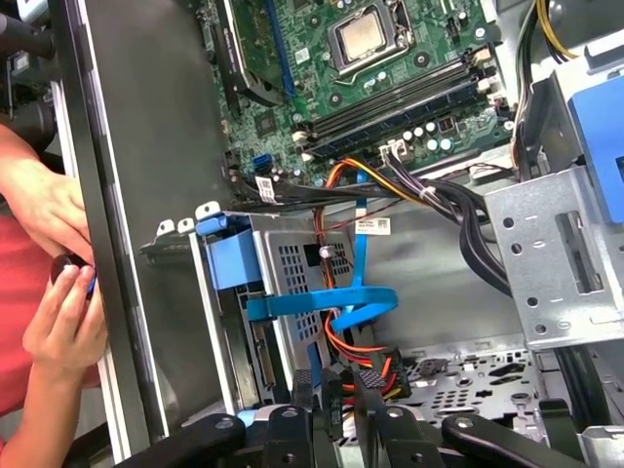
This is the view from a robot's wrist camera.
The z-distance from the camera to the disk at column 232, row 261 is 21 centimeters.
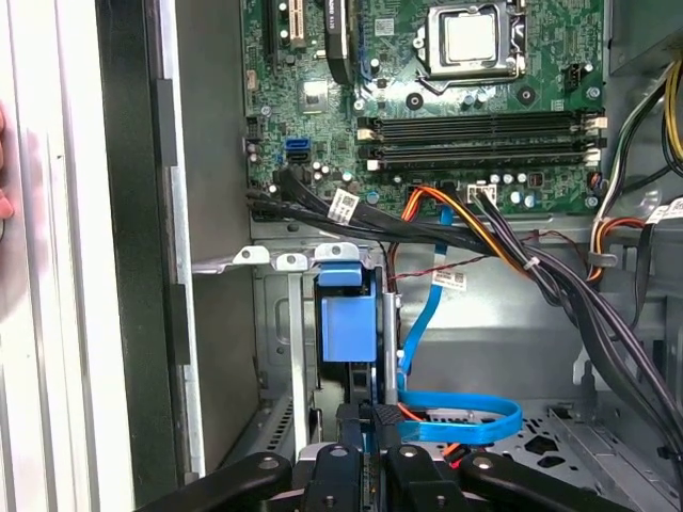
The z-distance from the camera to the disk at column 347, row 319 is 17 centimeters.
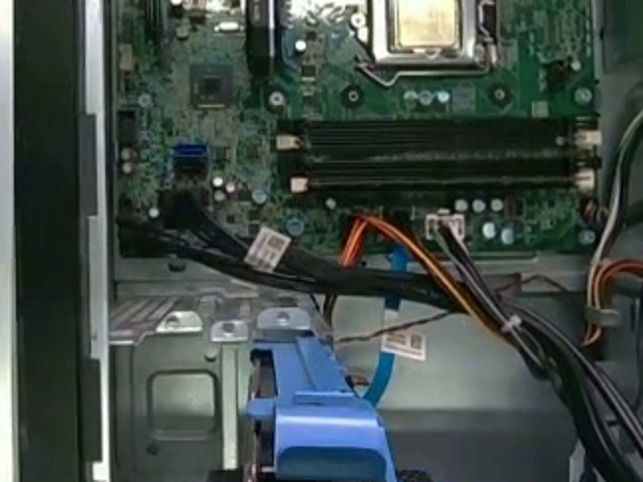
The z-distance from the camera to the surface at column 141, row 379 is 41 centimeters.
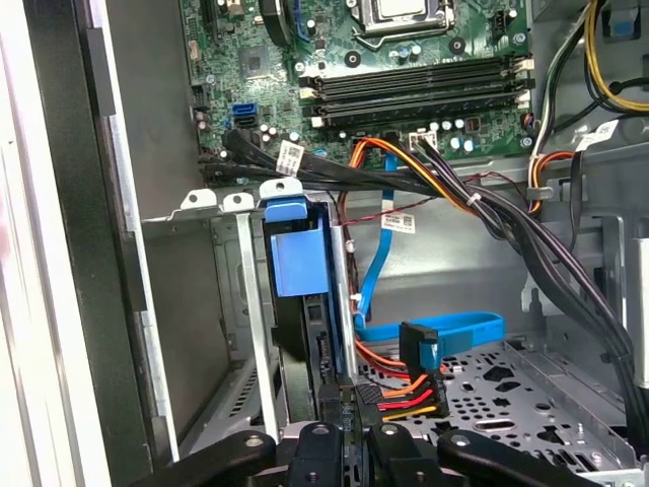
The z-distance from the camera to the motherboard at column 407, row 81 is 29 centimeters.
